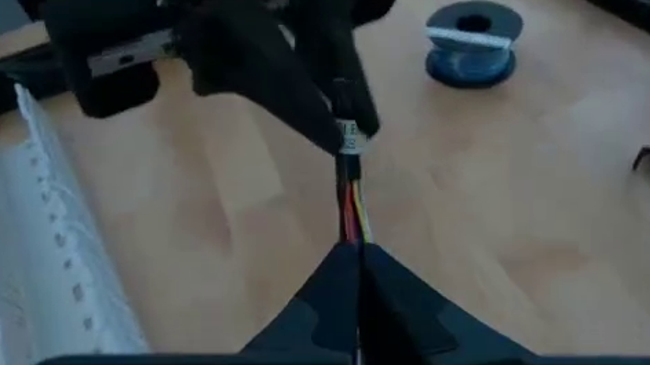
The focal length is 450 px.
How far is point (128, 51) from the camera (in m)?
0.188
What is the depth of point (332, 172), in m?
0.305
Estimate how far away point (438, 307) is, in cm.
7.2
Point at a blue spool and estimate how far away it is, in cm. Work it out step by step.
Pixel: (474, 28)
Opposite edges: (472, 88), (475, 2)
Size in the image = √((475 − 472)² + (88 − 2)²) = 86 px
Physical size ≈ 6.8 cm
Depth = focal length × physical size / size in the image = 450 × 6.8 / 86 = 35.6 cm
